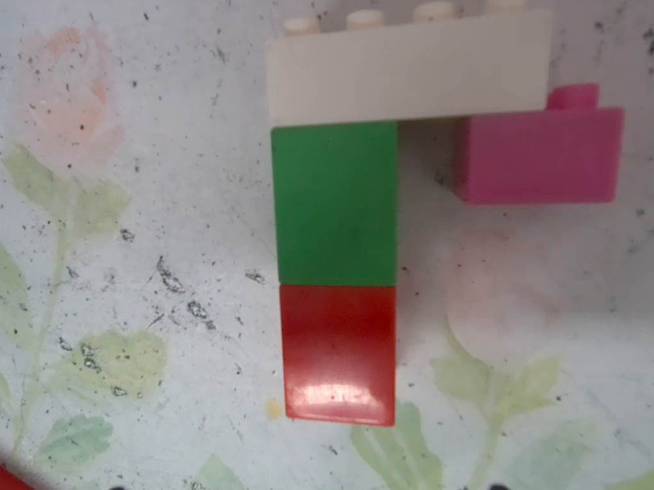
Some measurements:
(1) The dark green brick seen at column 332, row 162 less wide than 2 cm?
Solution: No.
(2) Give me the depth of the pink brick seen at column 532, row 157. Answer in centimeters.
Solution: 9.7 cm.
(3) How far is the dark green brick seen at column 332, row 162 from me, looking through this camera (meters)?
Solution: 0.106 m.
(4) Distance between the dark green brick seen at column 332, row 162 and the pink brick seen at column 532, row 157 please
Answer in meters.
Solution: 0.046 m.
